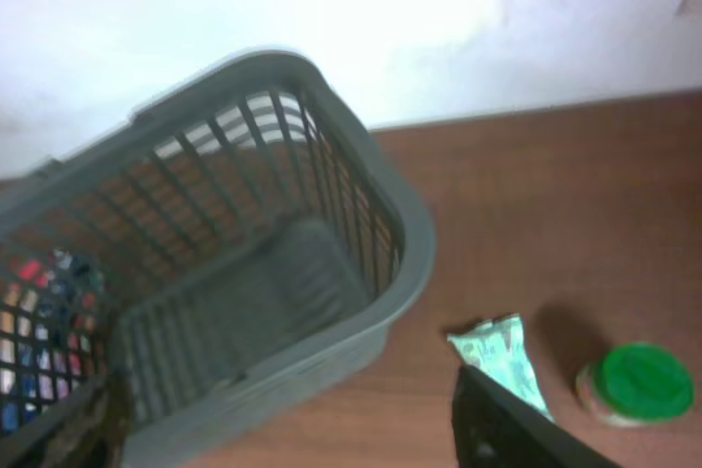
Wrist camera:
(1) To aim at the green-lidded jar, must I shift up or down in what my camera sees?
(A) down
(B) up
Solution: A
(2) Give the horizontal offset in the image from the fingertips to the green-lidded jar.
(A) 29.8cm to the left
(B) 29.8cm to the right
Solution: B
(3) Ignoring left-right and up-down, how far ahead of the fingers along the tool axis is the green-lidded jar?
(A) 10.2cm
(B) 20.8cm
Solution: B
